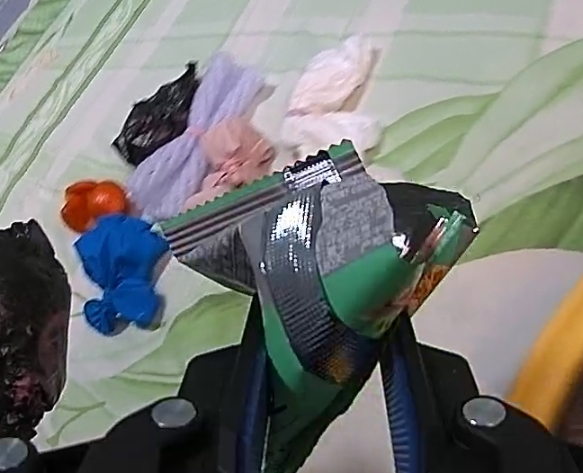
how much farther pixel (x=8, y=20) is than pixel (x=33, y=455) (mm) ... 1019
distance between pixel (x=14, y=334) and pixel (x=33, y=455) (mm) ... 93
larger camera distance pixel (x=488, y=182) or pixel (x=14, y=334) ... pixel (x=488, y=182)
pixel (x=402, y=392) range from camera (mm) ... 90
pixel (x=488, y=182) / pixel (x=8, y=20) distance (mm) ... 1195
